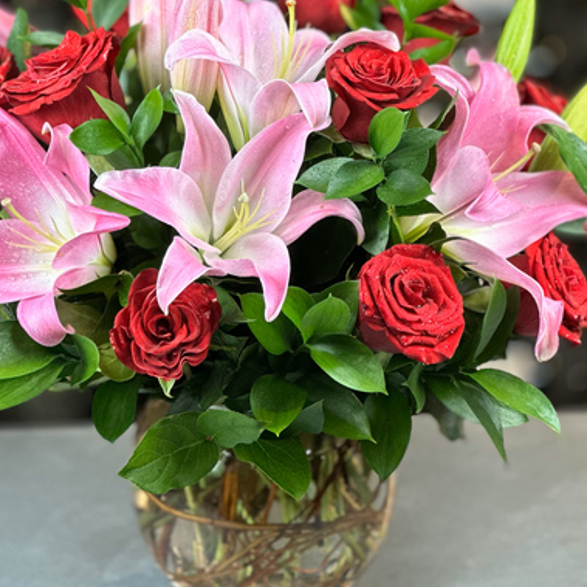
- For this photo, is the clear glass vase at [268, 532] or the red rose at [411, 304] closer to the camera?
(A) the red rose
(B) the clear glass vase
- (A)
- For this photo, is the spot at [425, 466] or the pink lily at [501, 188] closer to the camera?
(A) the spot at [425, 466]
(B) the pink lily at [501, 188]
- (B)
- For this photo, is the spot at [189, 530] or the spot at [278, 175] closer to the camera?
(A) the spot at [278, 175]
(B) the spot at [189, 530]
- (A)
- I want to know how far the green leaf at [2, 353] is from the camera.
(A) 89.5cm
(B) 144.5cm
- (A)
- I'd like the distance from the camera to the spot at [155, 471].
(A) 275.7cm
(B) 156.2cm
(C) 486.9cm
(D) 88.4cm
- (D)
